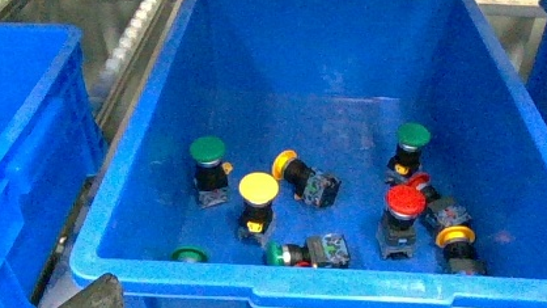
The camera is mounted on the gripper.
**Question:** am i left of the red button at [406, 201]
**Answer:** yes

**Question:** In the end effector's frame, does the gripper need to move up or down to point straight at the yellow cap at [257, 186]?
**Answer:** Go down.

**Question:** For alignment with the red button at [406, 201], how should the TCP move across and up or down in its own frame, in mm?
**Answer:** The gripper should go 115 millimeters right and 211 millimeters down.

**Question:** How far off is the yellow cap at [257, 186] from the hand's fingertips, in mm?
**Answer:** Distance is 446 millimeters.

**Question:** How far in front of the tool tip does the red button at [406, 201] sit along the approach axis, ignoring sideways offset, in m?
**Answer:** Roughly 0.369 meters.

